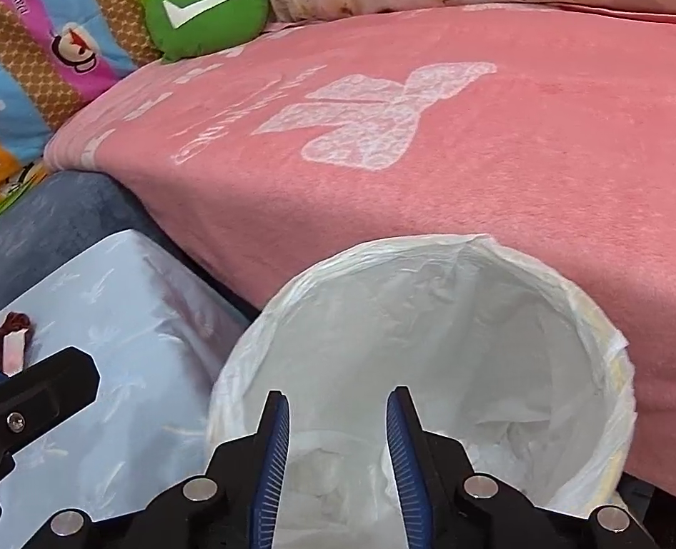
> For this image, is the camera closer to pixel (x=284, y=332) or not, when compared with pixel (x=614, y=375)? Answer yes or no.
no
> Estimate the distance from the camera to pixel (x=83, y=331). (Unit: mm) Digits only.
388
> What's the depth to pixel (x=281, y=351) (mm)? Digits only.
308
> Nearer to camera: pixel (x=157, y=58), or pixel (x=92, y=480)?
pixel (x=92, y=480)
